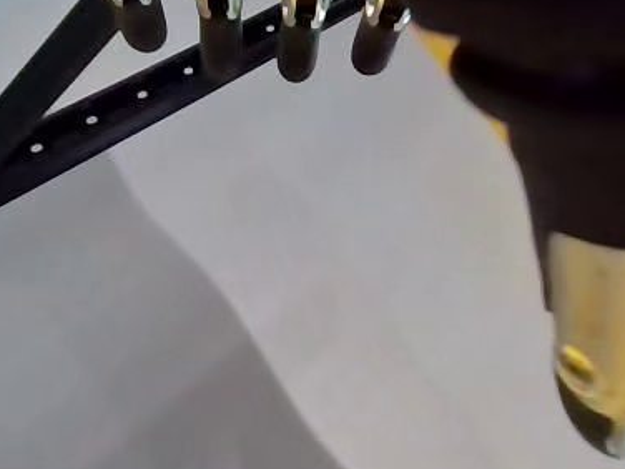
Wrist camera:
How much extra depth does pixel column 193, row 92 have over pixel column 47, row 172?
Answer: Approximately 66 mm
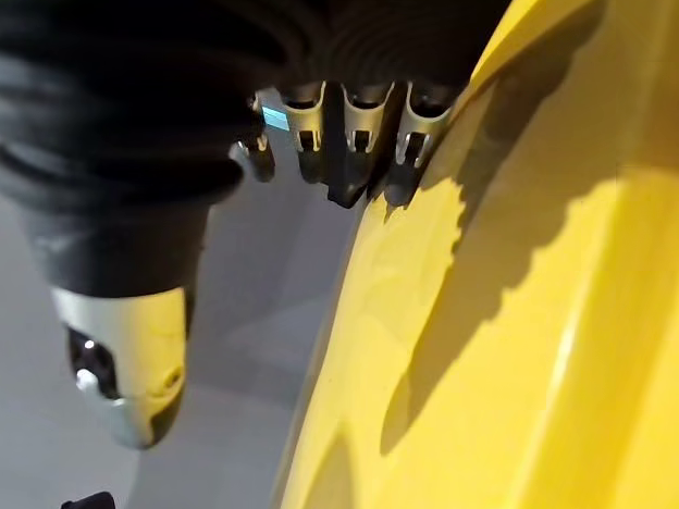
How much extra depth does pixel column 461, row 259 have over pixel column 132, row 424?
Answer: Approximately 63 mm
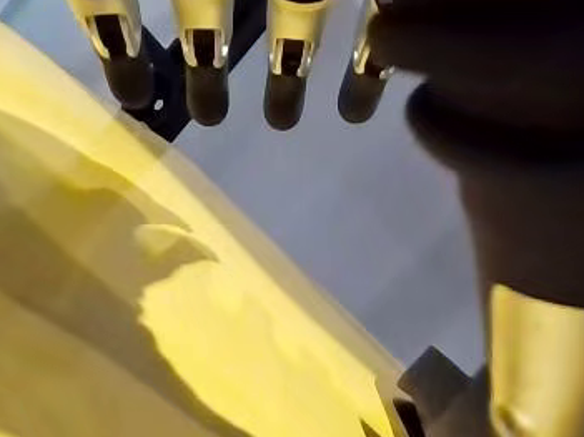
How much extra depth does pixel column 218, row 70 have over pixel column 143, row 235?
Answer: Approximately 98 mm
